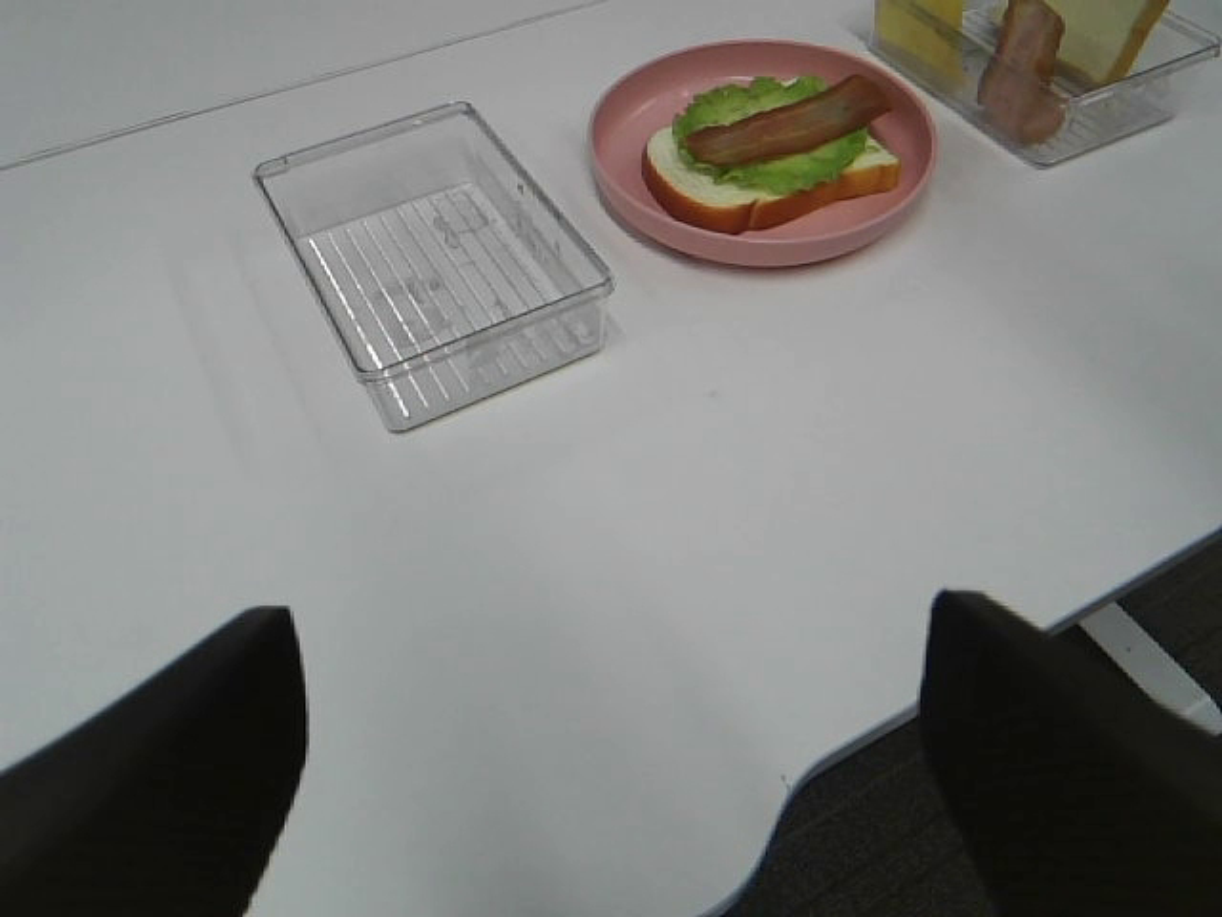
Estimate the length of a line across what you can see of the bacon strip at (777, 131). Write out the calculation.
Real size: about 12.3 cm
Edges: (700, 159), (883, 94)
Size in the image = sqrt((883 - 700)^2 + (159 - 94)^2) = 194 px
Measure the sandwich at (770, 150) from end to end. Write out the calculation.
Real size: about 13.6 cm
Edges: (644, 180), (865, 128)
Size in the image = sqrt((865 - 644)^2 + (180 - 128)^2) = 227 px
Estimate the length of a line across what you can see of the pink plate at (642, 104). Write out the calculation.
Real size: about 20.4 cm
Edges: (592, 153), (934, 153)
Size in the image = 934 - 592 = 342 px
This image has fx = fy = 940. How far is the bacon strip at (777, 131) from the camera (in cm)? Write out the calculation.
Distance = focal length * real size / size in the image = 940 * 12.3 / 194 = 59.6 cm
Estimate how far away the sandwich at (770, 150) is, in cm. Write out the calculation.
Distance = focal length * real size / size in the image = 940 * 13.6 / 227 = 56.3 cm
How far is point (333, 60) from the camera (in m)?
0.699
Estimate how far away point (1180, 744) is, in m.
0.082
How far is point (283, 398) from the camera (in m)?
0.482
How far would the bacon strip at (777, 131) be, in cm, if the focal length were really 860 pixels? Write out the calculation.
Distance = focal length * real size / size in the image = 860 * 12.3 / 194 = 54.5 cm
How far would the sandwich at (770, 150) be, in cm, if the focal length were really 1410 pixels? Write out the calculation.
Distance = focal length * real size / size in the image = 1410 * 13.6 / 227 = 84.5 cm
